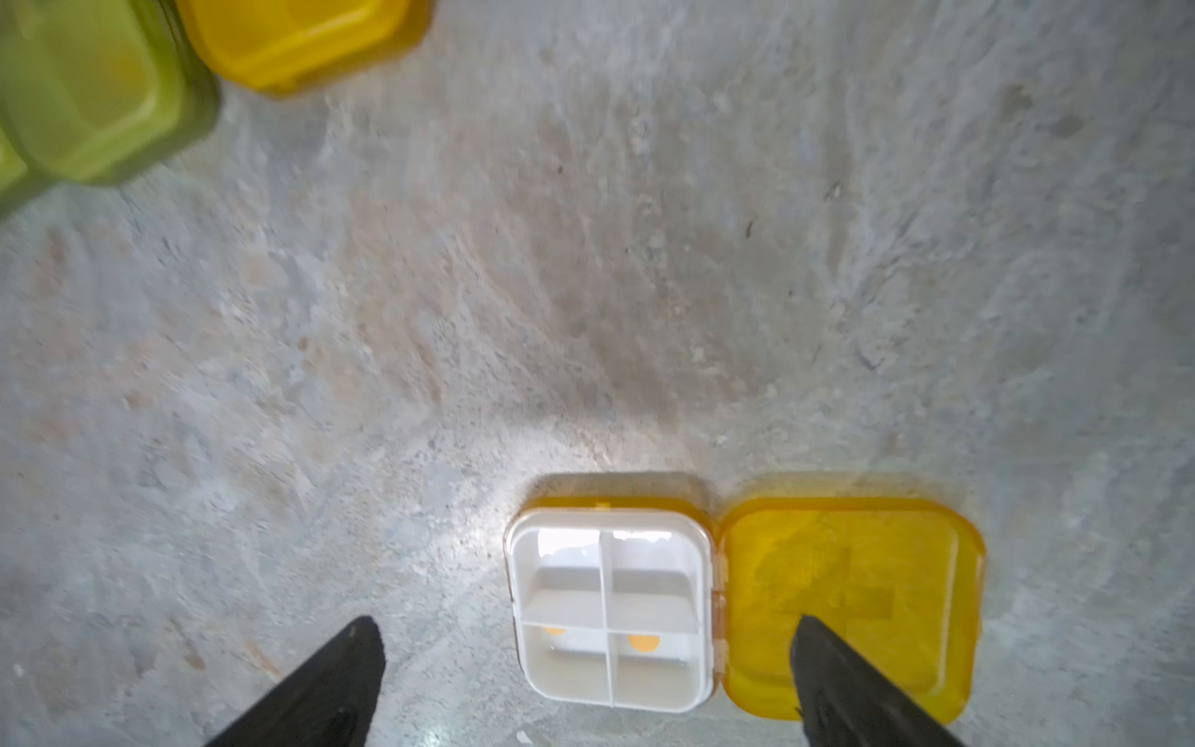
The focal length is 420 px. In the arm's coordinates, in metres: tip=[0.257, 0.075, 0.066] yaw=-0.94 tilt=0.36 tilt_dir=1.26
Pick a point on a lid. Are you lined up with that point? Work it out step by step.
Lid: pixel (263, 42)
Spot straight below the gripper: (614, 526)
Gap right in the image: about -0.102 m
Gap up in the image: about 0.139 m
Image right, in the arm's axes = (cos(yaw), sin(yaw)) = (cos(-0.94), sin(-0.94)) = (0.590, -0.808)
Image up, in the arm's axes = (-sin(yaw), cos(yaw)) = (0.808, 0.590)
Move = gap right * image right + gap up * image up = -0.102 * (0.590, -0.808) + 0.139 * (0.808, 0.590) = (0.052, 0.164) m
New position = tip + move = (0.257, 0.075) + (0.052, 0.164) = (0.309, 0.239) m
Distance to move = sqrt(0.052^2 + 0.164^2) = 0.172 m
Lined up (within 0.02 m)? 0.172 >= 0.02, so no
